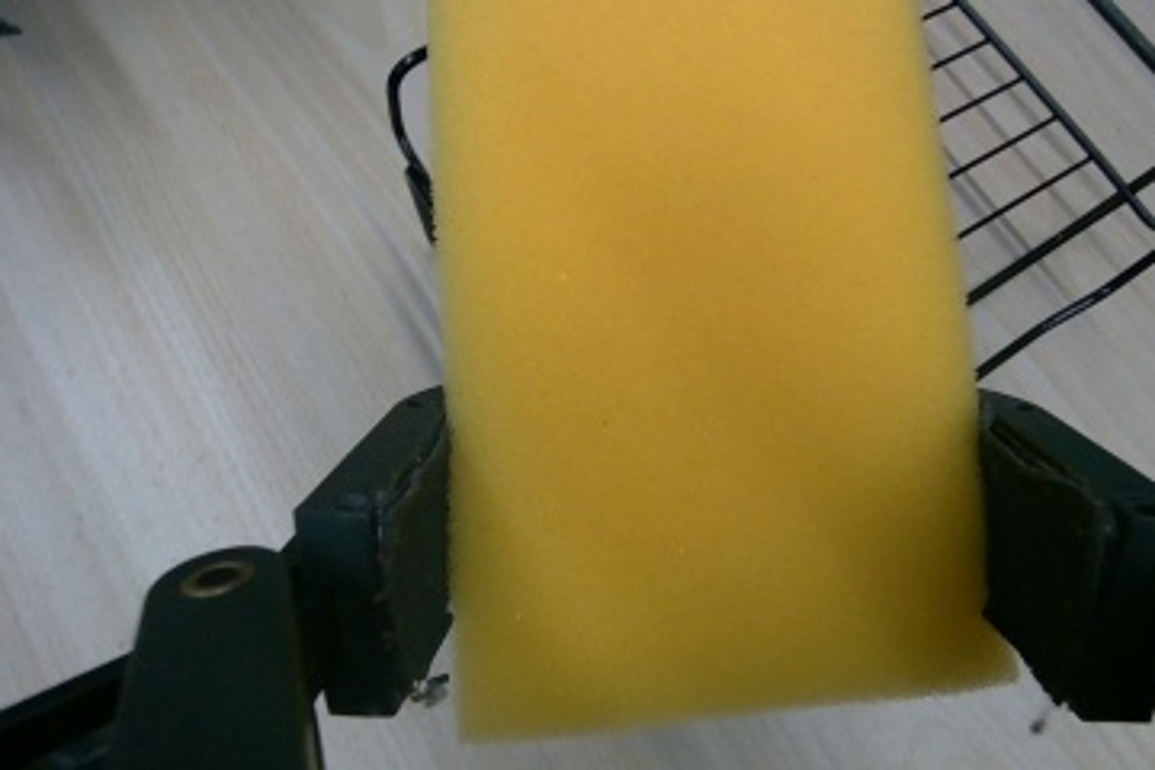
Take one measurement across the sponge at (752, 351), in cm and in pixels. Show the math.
Actual size ≈ 6.5 cm
Edge pixels: (446, 372), (964, 337)
Apparent size = √((964 - 446)² + (372 - 337)²) = 519 px
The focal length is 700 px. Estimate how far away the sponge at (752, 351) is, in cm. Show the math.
Distance from the camera = focal length × actual size / apparent size = 700 × 6.5 / 519 = 8.8 cm
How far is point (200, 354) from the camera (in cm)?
19.9
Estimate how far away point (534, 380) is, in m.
0.086
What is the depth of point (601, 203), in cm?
8.8
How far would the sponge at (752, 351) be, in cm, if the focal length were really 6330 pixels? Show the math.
Distance from the camera = focal length × actual size / apparent size = 6330 × 6.5 / 519 = 79.3 cm
